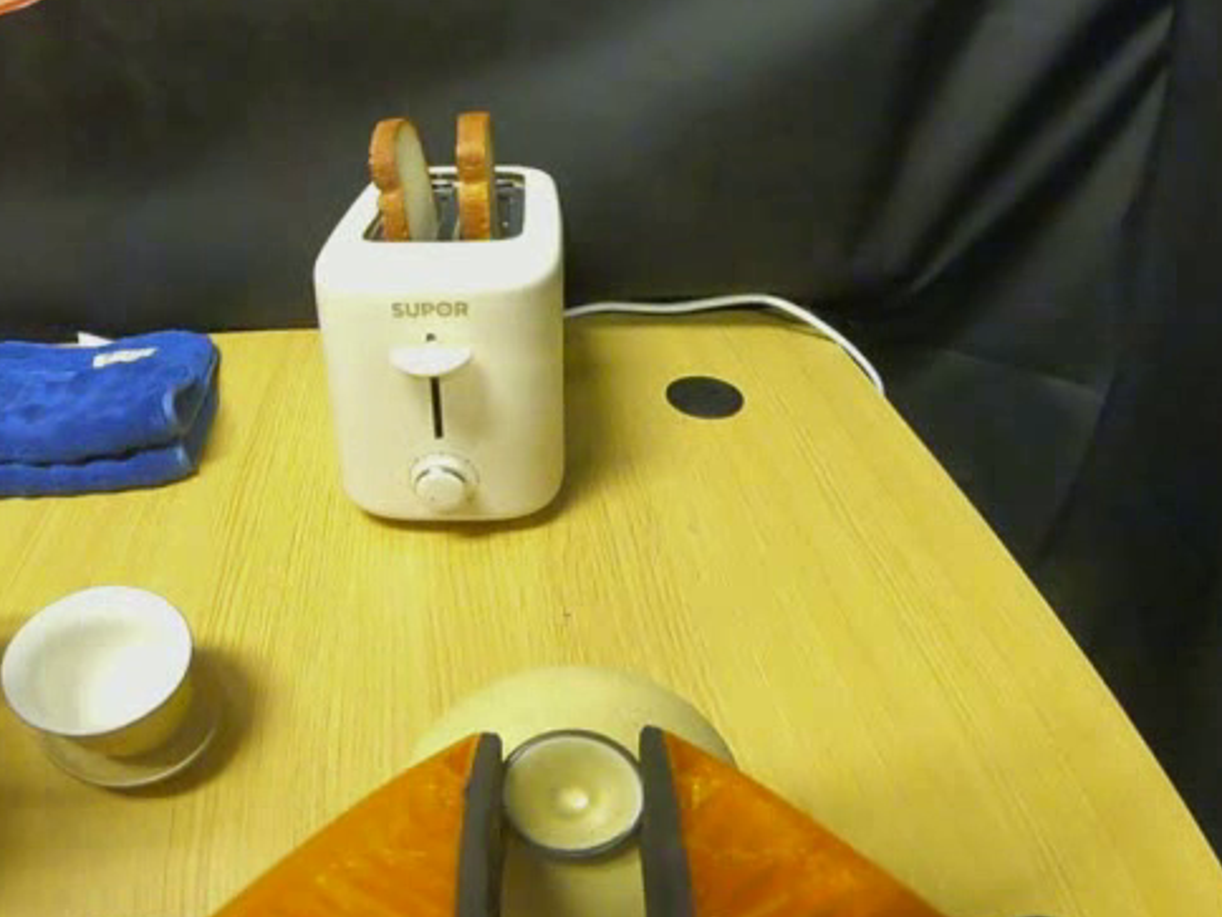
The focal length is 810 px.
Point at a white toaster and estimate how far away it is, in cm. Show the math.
Position in the image: (430, 304)
Edge pixels: (322, 345), (562, 342)
Apparent size = √((562 − 322)² + (345 − 342)²) = 240 px
Real size ≈ 12.2 cm
Depth = focal length × real size / apparent size = 810 × 12.2 / 240 = 41.2 cm
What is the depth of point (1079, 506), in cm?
69.2
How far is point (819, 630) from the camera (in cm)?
38.9
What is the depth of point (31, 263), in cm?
62.3
